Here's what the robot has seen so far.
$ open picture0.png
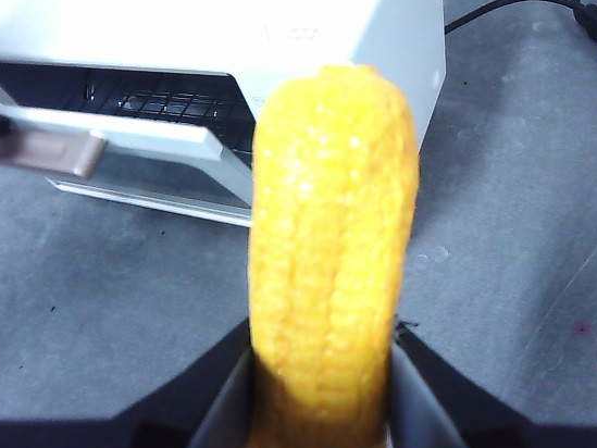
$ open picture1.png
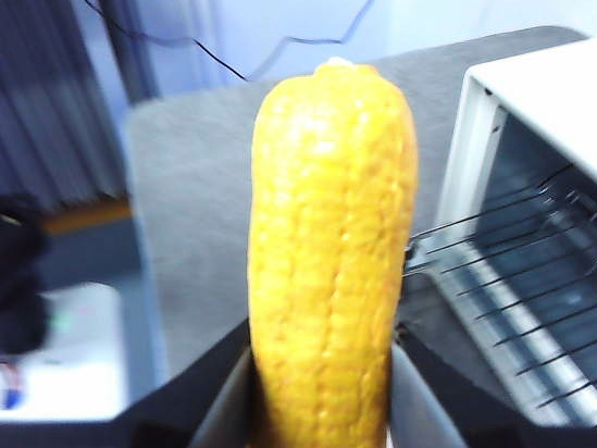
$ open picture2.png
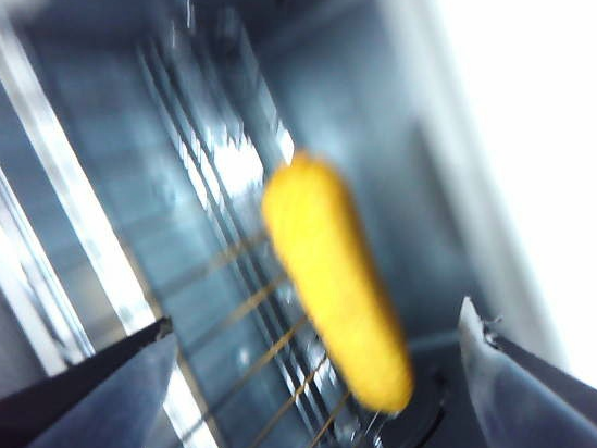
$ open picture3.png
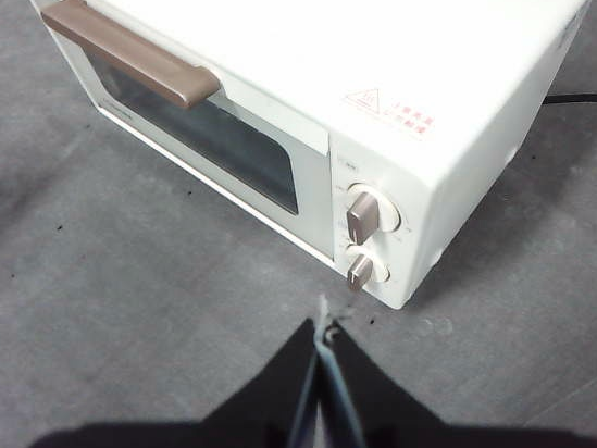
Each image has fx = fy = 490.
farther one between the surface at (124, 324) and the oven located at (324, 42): the surface at (124, 324)
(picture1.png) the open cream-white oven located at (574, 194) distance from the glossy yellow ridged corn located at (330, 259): 428mm
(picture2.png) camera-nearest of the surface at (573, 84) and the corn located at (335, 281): the surface at (573, 84)
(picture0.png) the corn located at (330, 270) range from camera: 97mm
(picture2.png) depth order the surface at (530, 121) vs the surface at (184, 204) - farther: the surface at (184, 204)
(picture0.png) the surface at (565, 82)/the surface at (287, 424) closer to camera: the surface at (287, 424)
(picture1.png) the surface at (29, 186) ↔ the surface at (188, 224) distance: 1044mm
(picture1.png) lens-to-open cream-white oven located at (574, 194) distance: 444mm
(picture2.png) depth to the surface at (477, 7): 136mm
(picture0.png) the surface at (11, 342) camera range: 469mm
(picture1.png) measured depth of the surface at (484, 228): 429mm
